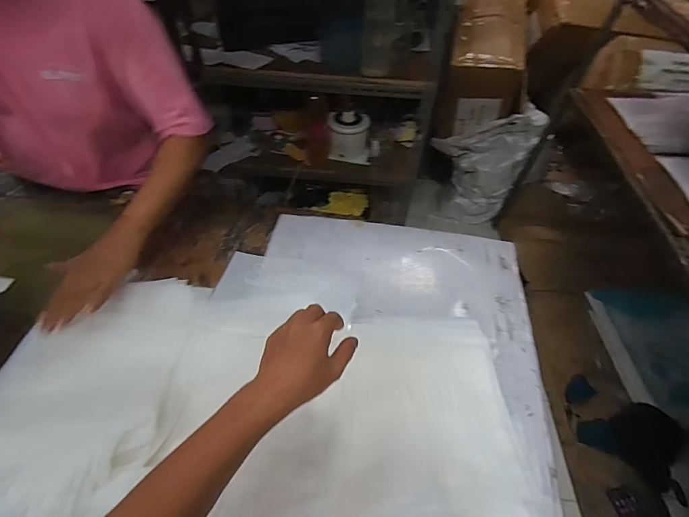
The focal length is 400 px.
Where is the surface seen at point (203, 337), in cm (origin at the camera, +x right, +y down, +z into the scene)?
(-22.3, 12.5, 62.6)

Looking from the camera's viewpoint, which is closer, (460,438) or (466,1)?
(460,438)

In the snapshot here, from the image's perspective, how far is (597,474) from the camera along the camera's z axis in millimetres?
1252

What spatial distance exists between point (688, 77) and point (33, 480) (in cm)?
212.9

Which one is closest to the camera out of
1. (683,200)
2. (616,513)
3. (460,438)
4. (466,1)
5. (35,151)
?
(460,438)

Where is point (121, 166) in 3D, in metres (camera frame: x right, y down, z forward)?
(-0.489, -0.200, 0.860)

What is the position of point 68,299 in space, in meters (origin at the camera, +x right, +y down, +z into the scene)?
(-0.406, 0.060, 0.575)

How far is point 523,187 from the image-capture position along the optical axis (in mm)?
1879

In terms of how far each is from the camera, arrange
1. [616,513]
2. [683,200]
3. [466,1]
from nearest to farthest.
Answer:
[683,200], [616,513], [466,1]

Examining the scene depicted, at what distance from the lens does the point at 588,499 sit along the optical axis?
3.997ft

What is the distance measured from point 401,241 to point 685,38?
930mm

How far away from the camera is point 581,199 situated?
1.72 meters

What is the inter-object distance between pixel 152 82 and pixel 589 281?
1.70 meters

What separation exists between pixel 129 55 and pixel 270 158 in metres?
0.91

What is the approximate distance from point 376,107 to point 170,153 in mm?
1149

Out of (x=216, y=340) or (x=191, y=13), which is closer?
(x=216, y=340)

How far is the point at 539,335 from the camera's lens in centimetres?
156.1

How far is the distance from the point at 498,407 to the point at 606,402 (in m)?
1.10

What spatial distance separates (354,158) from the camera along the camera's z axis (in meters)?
1.60

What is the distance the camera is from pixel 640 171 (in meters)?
1.12

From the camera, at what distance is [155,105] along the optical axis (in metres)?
0.74

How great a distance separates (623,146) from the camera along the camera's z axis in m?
1.18

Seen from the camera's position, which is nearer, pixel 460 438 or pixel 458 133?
pixel 460 438
